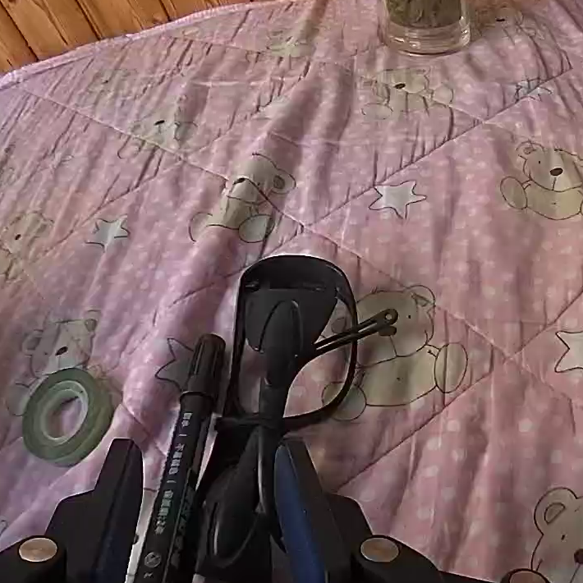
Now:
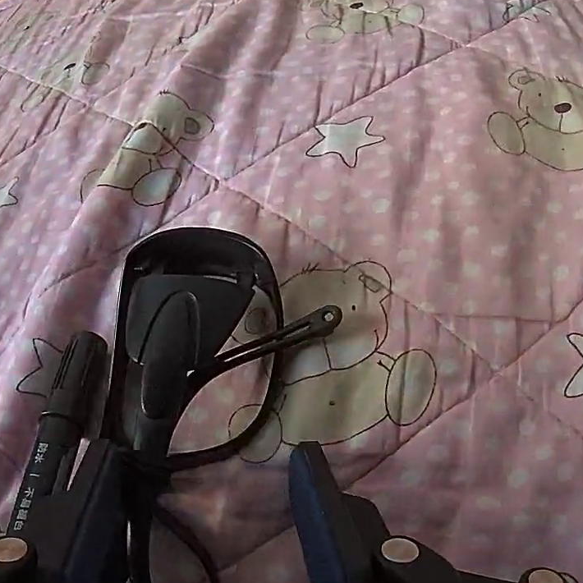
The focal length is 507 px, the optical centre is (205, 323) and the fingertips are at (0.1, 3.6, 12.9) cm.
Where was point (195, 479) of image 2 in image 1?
[299, 437]
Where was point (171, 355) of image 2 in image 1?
[282, 344]
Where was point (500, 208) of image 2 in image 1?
[508, 248]
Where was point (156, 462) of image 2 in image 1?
[276, 422]
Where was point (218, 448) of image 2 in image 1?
[314, 413]
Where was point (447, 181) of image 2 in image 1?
[471, 229]
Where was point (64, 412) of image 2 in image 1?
[201, 391]
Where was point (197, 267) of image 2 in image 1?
[293, 284]
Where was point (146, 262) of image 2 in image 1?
[255, 281]
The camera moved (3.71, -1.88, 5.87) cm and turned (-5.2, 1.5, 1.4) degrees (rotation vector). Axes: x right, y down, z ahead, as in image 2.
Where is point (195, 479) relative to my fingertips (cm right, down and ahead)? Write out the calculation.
Same point in image 1: (299, 437)
Lens distortion: small
Without the rotation = (299, 437) rotated by (5.2, -1.5, -1.4) degrees = (286, 387)
Parallax in y = 387 - 479 = -92 px
Pixels from centre = 387 - 323 = 64 px
Depth = (focal length * move down - pixels from centre * move ahead) / parallax = (507 * (-1.88) - 64 * 5.87) / (-92) = (-953.16 - 375.68) / (-92) = -1328.84 / (-92) = 14.4 cm
Right of the camera = (x - centre x) * depth / focal length = (195 - 205) * 14.4 / 507 = -0.3 cm
Down from the camera = (y - centre y) * depth / focal length = (479 - 323) * 14.4 / 507 = 4.4 cm
From the fingertips = (right, down, depth) - fingertips = (-0.3, 4.4, 14.4) - (0.1, 3.6, 12.9) = (-0.4, 0.8, 1.5) cm
Between the fingers? maybe
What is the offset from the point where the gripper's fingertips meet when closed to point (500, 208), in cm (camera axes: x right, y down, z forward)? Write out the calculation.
Same point in image 1: (508, 248)
Lens distortion: large, but it mostly cancels out here
Without the rotation = (508, 248) rotated by (5.2, -1.5, -1.4) degrees = (493, 194)
Parallax in y = 194 - 208 = -14 px
Pixels from centre = 194 - 323 = -129 px
Depth = (focal length * move down - pixels from centre * move ahead) / parallax = (507 * (-1.88) - (-129) * 5.87) / (-14) = (-953.16 - (-757.23)) / (-14) = -195.93 / (-14) = 14.0 cm
Right of the camera: about 9.5 cm
Down from the camera: about -3.7 cm
From the fingertips = (right, down, depth) - fingertips = (9.5, -3.7, 14.0) - (0.1, 3.6, 12.9) = (9.4, -7.3, 1.1) cm
Between the fingers? no
